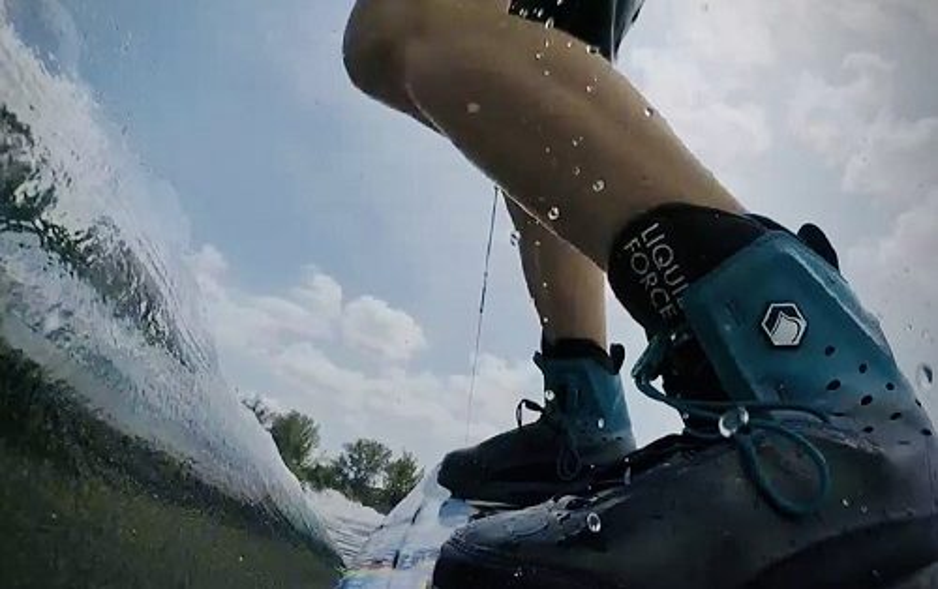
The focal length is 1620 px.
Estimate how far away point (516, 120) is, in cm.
160.2
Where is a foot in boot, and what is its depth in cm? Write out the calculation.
Pixel: (554, 436)
Edge pixels: (475, 499), (623, 355)
Apparent span = sqrt((623 - 475)**2 + (499 - 355)**2) = 206 px
Physical span ~ 27.8 cm
Depth = focal length * physical span / apparent span = 1620 * 27.8 / 206 = 218.6 cm
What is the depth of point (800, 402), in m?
1.488
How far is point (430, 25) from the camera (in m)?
1.663
